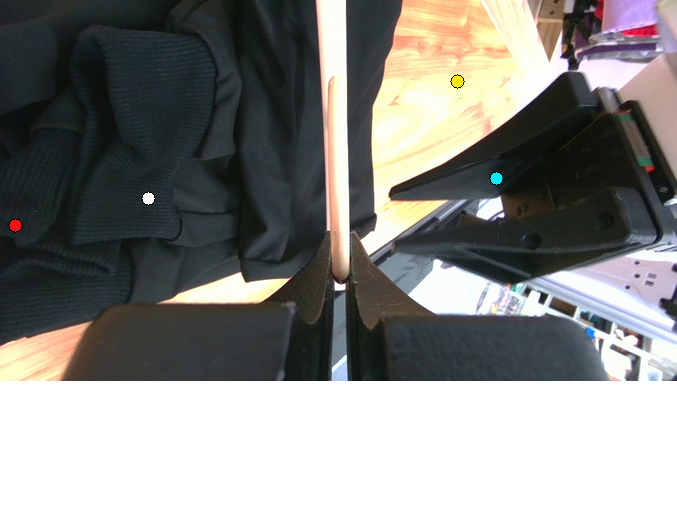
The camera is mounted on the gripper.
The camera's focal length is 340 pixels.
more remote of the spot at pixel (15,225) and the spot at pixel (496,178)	The spot at pixel (496,178)
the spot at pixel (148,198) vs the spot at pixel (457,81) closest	The spot at pixel (148,198)
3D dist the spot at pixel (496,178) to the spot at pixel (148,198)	0.198 metres
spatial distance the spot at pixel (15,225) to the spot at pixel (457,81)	0.512 metres
